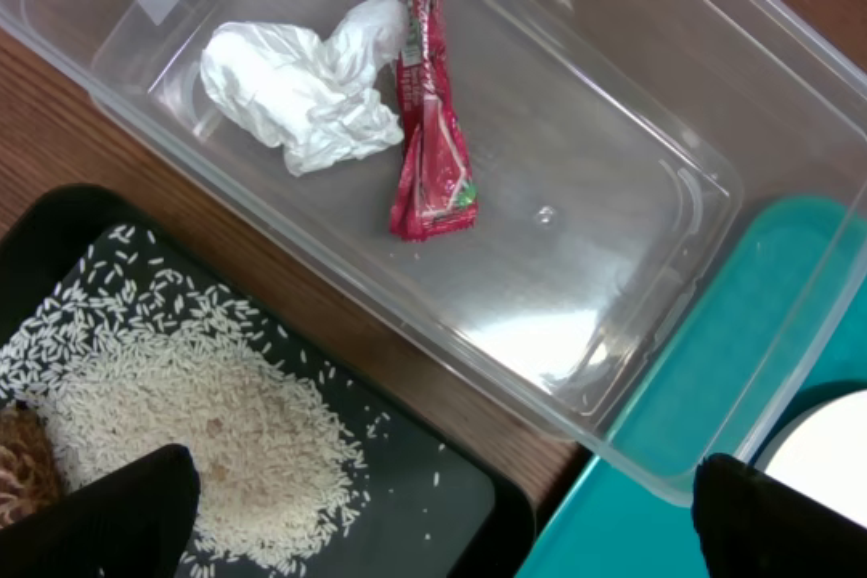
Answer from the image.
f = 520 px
Is the gripper pointing at the white tissue seen at (x=288, y=81) tightly enough, meaning within 4 cm?
(1) No
(2) Yes
Answer: (1) No
the move, not forward, that aims the claw at the black tray seen at (x=476, y=506)?
(1) right: 1.5 cm, down: 15.5 cm
(2) right: 1.5 cm, up: 15.5 cm
Answer: (1) right: 1.5 cm, down: 15.5 cm
How far to the side of the end effector does the red wrapper lie?
Answer: Left: 0.5 cm.
How much lateral travel brings the tool tip in line with the teal tray seen at (x=618, y=532)?
(1) right: 9.5 cm
(2) left: 9.5 cm
Answer: (1) right: 9.5 cm
How far must you still advance to be level with the white tissue seen at (x=288, y=81)?
(1) 5.1 cm
(2) 29.8 cm
(3) 16.6 cm
(4) 9.2 cm
Answer: (3) 16.6 cm
How much more must the gripper move forward for its fingers to be level with the black tray seen at (x=476, y=506)?
(1) 6.3 cm
(2) 12.9 cm
Answer: (2) 12.9 cm
